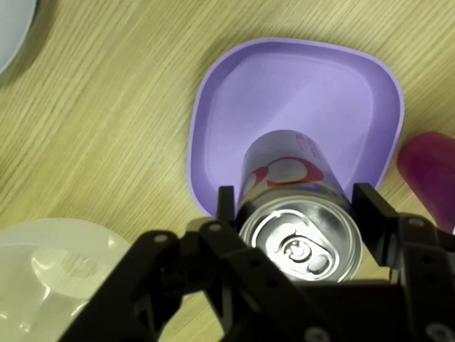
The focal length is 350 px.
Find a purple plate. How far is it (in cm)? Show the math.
Location: (315, 88)
Endpoints: (190, 132), (403, 104)
Size in the image = √((403 − 190)² + (132 − 104)²) = 215 px
Physical size ≈ 18.0 cm
Distance = focal length × physical size ÷ size in the image = 350 × 18.0 ÷ 215 = 29.3 cm
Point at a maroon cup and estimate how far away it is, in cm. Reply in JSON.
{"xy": [448, 169], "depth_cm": 27.8}
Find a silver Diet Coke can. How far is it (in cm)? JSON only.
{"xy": [296, 223], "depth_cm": 14.3}
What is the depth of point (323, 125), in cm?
32.9
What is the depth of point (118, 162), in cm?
33.9
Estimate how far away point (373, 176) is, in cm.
32.6
